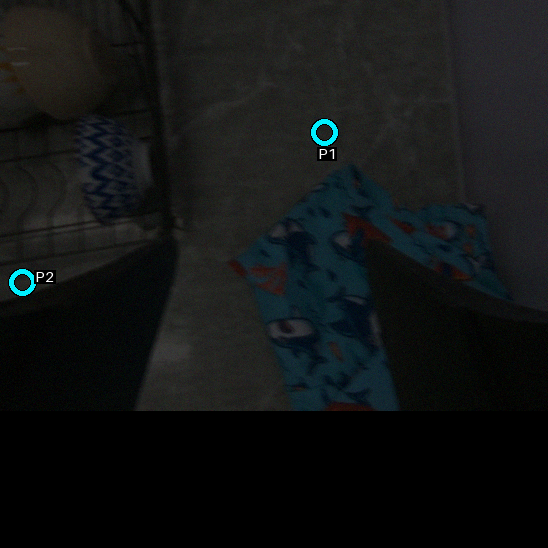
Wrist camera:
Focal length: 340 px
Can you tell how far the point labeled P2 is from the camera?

I'd say 0.402 metres.

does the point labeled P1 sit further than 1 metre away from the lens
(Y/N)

N

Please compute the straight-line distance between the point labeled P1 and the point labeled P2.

About 0.415 metres, straight-line.

